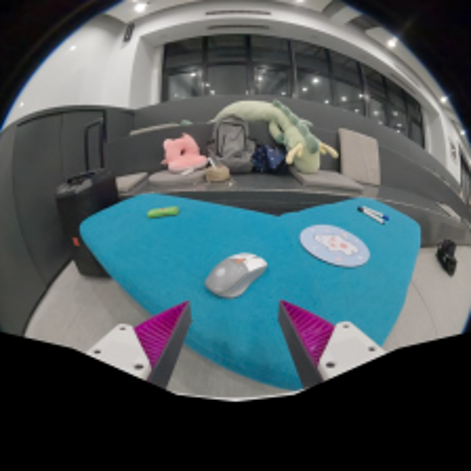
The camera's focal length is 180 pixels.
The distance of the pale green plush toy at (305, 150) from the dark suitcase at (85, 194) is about 126.9 cm.
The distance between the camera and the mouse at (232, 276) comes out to 30.4 cm.
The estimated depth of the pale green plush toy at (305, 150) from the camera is 103.4 cm.
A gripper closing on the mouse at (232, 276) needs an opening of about 5.9 cm.
